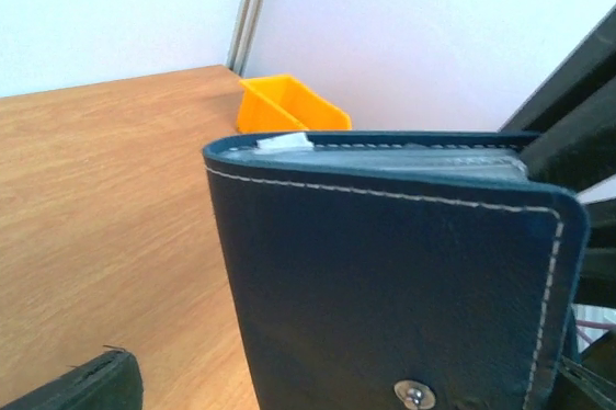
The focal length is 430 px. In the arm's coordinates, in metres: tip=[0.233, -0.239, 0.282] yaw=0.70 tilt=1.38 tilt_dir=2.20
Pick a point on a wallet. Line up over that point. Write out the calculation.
Wallet: at (401, 265)
Going straight down, the gripper lands at: (333, 376)
Gap right in the picture ≈ 0.000 m
Gap up in the picture ≈ 0.001 m
Picture right, in the arm's axes = (cos(yaw), sin(yaw)) = (cos(0.70), sin(0.70)) = (0.765, 0.644)
Picture up, in the arm's axes = (-sin(yaw), cos(yaw)) = (-0.644, 0.765)
Move = gap right * picture right + gap up * picture up = 0.000 * (0.765, 0.644) + 0.001 * (-0.644, 0.765) = (-0.001, 0.001) m
New position = tip + move = (0.233, -0.239) + (-0.001, 0.001) = (0.232, -0.238) m
Distance to move = sqrt((-0.001)^2 + 0.001^2) = 0.001 m
Already lined up (within 0.02 m)? 0.001 < 0.02, so yes
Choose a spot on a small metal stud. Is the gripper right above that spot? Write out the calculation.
Small metal stud: at (413, 393)
Going straight down, the gripper lands at: (333, 376)
Gap right in the picture ≈ 0.014 m
Gap up in the picture ≈ -0.007 m
Picture right, in the arm's axes = (cos(yaw), sin(yaw)) = (cos(0.70), sin(0.70)) = (0.765, 0.644)
Picture up, in the arm's axes = (-sin(yaw), cos(yaw)) = (-0.644, 0.765)
Move = gap right * picture right + gap up * picture up = 0.014 * (0.765, 0.644) + (-0.007) * (-0.644, 0.765) = (0.015, 0.004) m
New position = tip + move = (0.233, -0.239) + (0.015, 0.004) = (0.248, -0.235) m
Distance to move = sqrt(0.015^2 + 0.004^2) = 0.016 m
Lined up (within 0.02 m)? 0.016 < 0.02, so yes
